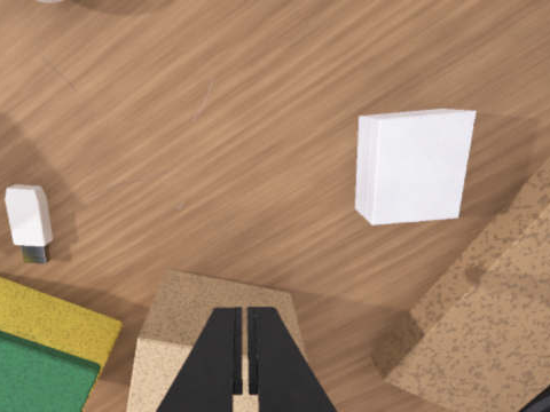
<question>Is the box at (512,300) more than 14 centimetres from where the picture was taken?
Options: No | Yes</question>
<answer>Yes</answer>
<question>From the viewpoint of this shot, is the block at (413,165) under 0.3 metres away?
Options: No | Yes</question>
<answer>Yes</answer>
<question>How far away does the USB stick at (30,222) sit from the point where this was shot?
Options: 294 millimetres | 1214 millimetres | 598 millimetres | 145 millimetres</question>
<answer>145 millimetres</answer>
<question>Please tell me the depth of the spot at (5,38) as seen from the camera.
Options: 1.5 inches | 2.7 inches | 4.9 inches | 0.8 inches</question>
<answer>4.9 inches</answer>
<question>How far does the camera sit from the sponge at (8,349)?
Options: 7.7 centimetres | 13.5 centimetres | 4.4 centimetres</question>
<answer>13.5 centimetres</answer>
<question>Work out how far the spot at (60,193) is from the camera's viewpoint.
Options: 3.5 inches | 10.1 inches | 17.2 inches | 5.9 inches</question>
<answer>5.9 inches</answer>
